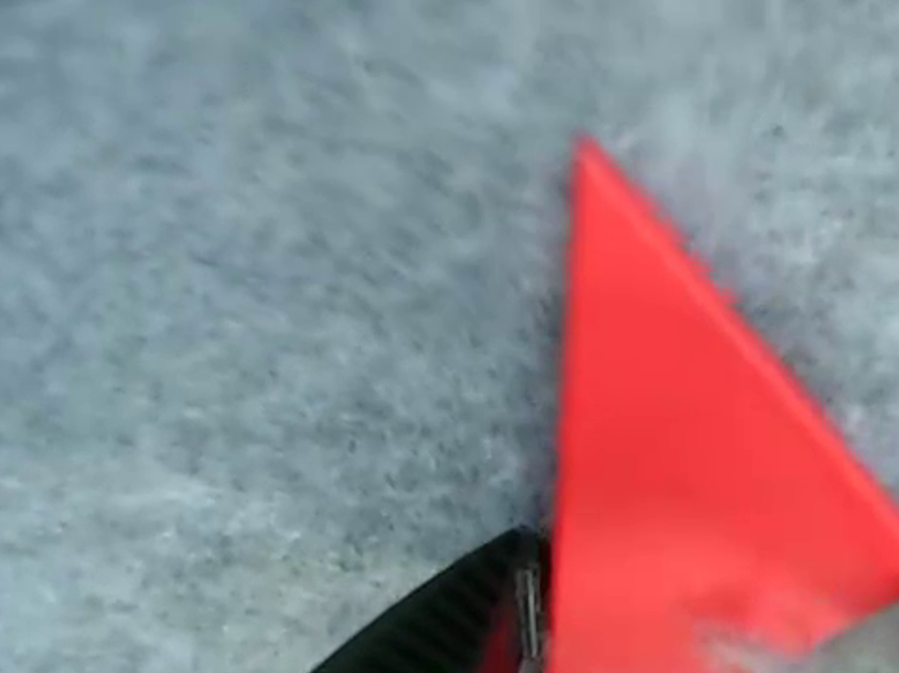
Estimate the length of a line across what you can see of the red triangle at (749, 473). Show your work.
Real span ≈ 4.5 cm
Edge pixels: (559, 463), (874, 480)
Span in pixels = √((874 − 559)² + (480 − 463)²) = 315 px
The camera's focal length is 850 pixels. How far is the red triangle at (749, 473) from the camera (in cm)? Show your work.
Depth = focal length × real span / span in pixels = 850 × 4.5 / 315 = 12.1 cm
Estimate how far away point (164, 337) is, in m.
0.121
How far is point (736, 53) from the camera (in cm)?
10.0
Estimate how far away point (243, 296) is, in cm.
11.8
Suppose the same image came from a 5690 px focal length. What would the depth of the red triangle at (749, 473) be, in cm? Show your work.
Depth = focal length × real span / span in pixels = 5690 × 4.5 / 315 = 81.3 cm
